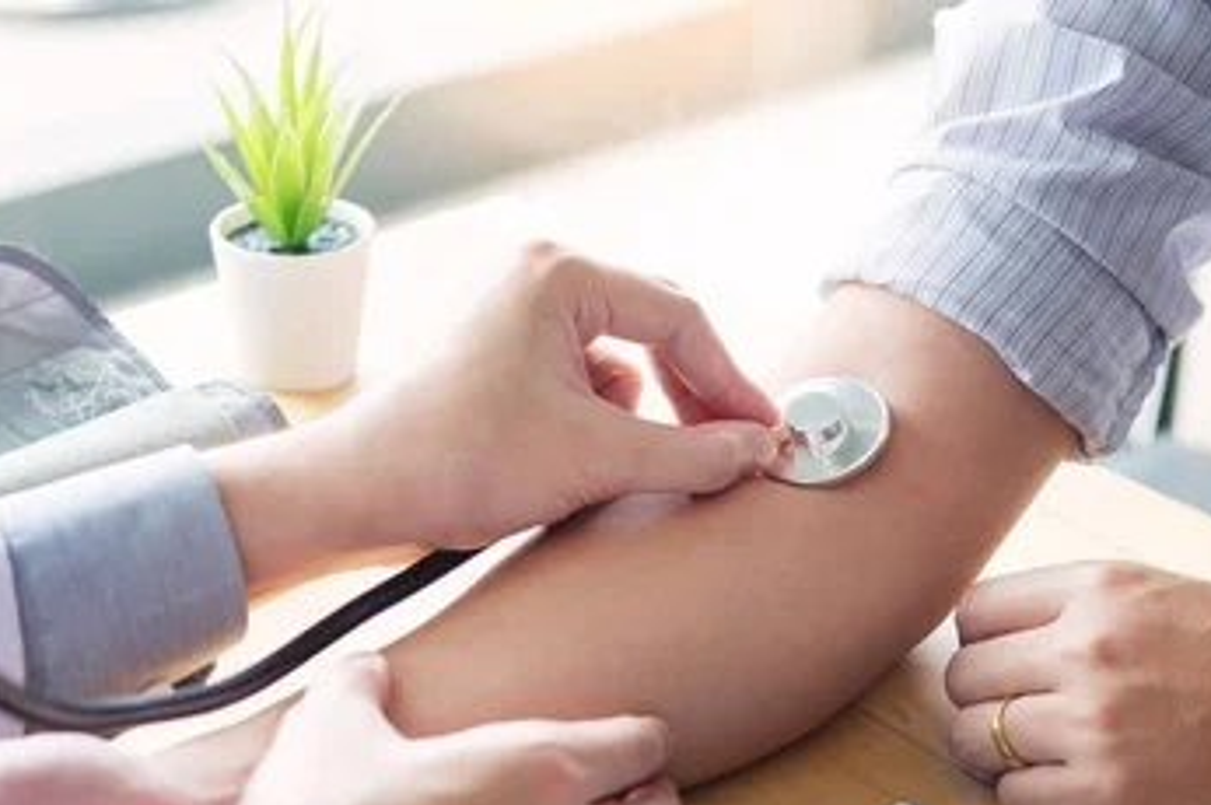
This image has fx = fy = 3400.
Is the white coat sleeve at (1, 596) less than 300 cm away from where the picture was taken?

yes

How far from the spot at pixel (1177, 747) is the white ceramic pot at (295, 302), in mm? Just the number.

438

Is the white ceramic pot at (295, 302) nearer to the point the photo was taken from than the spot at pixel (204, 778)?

no

